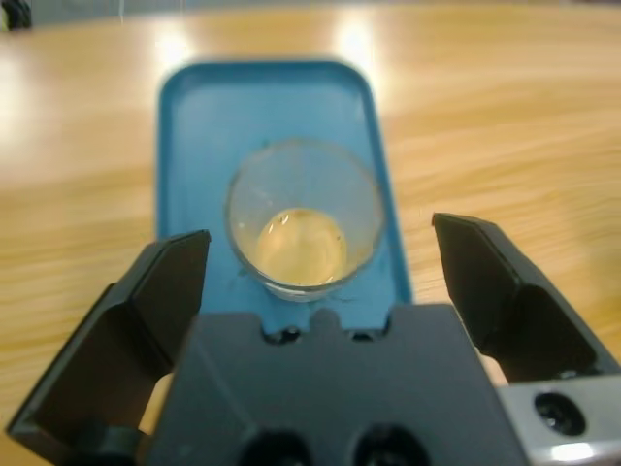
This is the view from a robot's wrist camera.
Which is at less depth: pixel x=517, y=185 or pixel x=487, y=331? Pixel x=487, y=331 is closer.
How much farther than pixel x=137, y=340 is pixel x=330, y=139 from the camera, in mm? Pixel x=330, y=139 is farther by 157 mm.
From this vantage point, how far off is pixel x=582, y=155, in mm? I'd estimate 256 mm.
